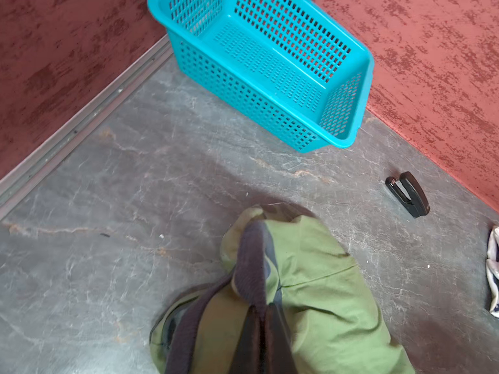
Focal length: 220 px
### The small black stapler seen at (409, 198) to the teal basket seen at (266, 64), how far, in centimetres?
That's roughly 42.8 cm.

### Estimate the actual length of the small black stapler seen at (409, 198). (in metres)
close to 0.100 m

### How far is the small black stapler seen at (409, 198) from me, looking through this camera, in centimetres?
49.6 cm, roughly.

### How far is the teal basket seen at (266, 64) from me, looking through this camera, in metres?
It's roughly 0.478 m from the lens.

